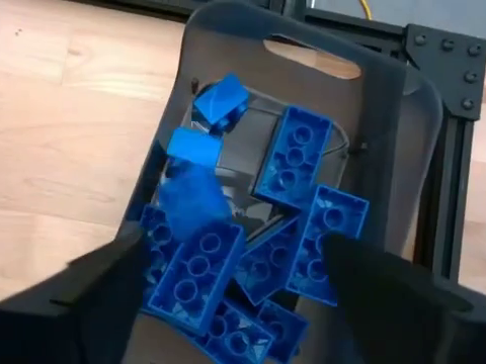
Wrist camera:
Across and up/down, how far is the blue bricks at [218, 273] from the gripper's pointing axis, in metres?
The sideways and vertical offset from the gripper's axis to the blue bricks at [218, 273] is 0.006 m left and 0.053 m down.
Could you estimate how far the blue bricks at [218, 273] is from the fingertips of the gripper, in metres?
Distance is 0.076 m.
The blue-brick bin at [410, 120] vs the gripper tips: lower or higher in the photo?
In the photo, the blue-brick bin at [410, 120] appears higher than the gripper tips.
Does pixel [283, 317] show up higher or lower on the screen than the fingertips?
Pixel [283, 317] is lower in the camera image.
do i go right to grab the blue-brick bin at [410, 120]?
yes
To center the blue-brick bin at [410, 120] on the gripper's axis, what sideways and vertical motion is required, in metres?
The gripper should go 0.116 m right and 0.021 m up.
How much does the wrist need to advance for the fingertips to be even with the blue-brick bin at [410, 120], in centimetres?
Something like 10.9 cm.
